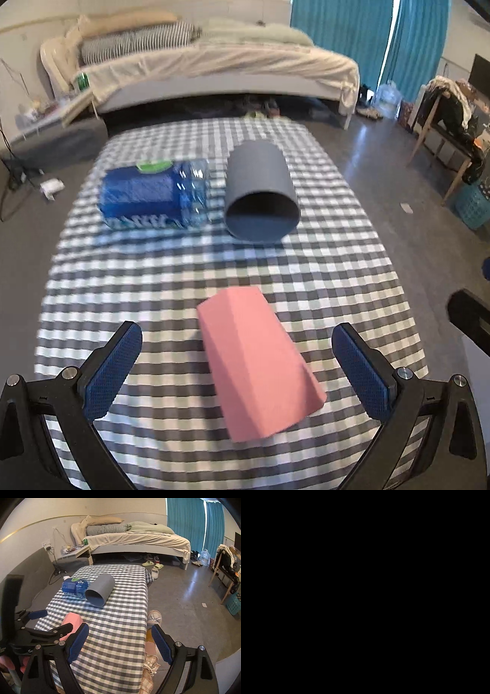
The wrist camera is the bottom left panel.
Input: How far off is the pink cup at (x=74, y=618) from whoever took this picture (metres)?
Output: The depth is 0.214 m.
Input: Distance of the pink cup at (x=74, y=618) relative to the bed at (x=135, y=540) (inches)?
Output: About 59.8 in, straight-line.
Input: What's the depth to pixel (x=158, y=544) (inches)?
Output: Somewhere near 48.5 in.
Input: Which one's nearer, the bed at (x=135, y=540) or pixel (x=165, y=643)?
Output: Looks like pixel (x=165, y=643).
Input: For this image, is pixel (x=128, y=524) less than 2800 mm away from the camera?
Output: Yes
